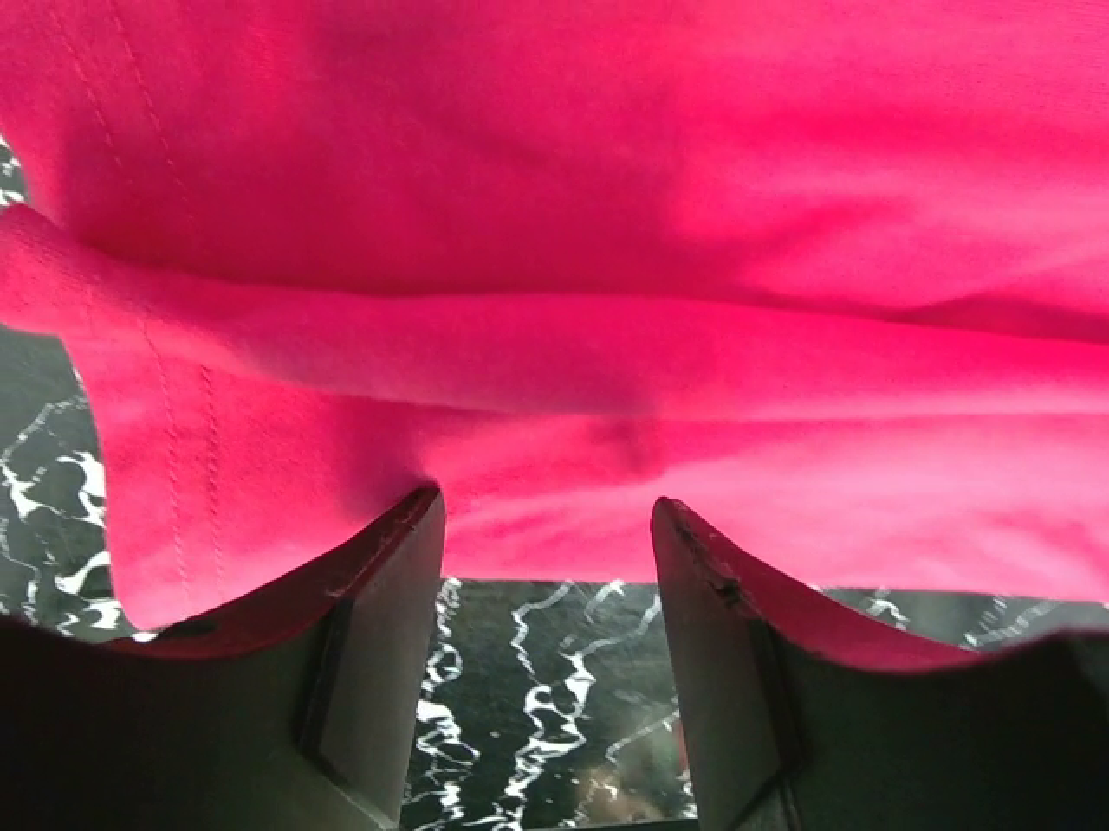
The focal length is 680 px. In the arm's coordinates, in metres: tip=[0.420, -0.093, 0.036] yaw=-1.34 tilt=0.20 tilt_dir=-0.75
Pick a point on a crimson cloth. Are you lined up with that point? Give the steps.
Crimson cloth: pixel (576, 260)
Going straight down, the gripper lands at: (542, 480)
Offset right in the image ≈ 0.007 m
Offset up in the image ≈ 0.054 m
Image right, in the arm's axes = (cos(yaw), sin(yaw)) = (cos(-1.34), sin(-1.34)) = (0.229, -0.973)
Image up, in the arm's axes = (-sin(yaw), cos(yaw)) = (0.973, 0.229)
Move = offset right × image right + offset up × image up = 0.007 × (0.229, -0.973) + 0.054 × (0.973, 0.229) = (0.054, 0.006) m
Target = tip + move = (0.420, -0.093) + (0.054, 0.006) = (0.474, -0.087) m
Length of the move = √(0.054² + 0.006²) = 0.054 m
Lined up (within 0.02 m)? 0.054 ≥ 0.02, so no
